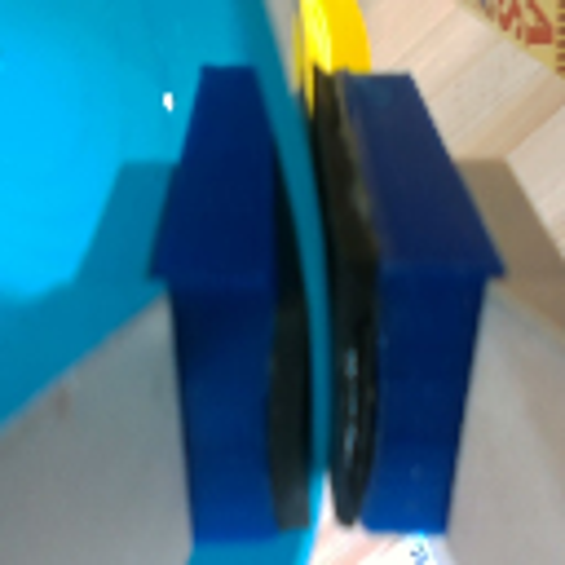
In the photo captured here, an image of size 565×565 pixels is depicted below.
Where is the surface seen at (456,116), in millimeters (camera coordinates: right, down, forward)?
(131, -93, 414)

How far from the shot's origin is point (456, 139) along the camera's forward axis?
422mm

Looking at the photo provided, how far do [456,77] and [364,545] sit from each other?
1.219 ft

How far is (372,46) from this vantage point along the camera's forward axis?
0.38 m

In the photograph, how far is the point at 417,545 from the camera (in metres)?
0.55

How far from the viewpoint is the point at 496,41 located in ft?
1.31

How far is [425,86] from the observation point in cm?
39.9

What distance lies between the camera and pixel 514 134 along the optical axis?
1.422 ft

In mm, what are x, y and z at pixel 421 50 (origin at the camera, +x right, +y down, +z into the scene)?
(97, -122, 387)

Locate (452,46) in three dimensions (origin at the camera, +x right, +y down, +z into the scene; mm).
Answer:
(120, -125, 391)

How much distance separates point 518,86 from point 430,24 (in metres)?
0.09

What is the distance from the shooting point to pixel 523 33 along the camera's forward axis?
313mm

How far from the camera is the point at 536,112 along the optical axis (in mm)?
430

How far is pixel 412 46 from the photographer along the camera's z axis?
1.260 feet
